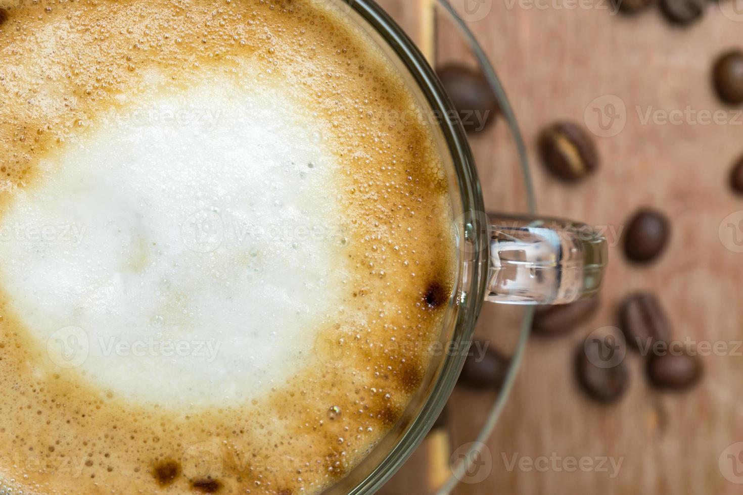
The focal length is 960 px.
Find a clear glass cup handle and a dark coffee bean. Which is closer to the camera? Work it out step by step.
Clear glass cup handle: pixel (543, 260), depth ≈ 13.9 cm
Dark coffee bean: pixel (469, 96), depth ≈ 17.5 cm
Compare the depths: 13.9 < 17.5
Closer to the camera: clear glass cup handle
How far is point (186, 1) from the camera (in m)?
0.13
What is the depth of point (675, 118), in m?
0.19
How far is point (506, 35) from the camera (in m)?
0.19
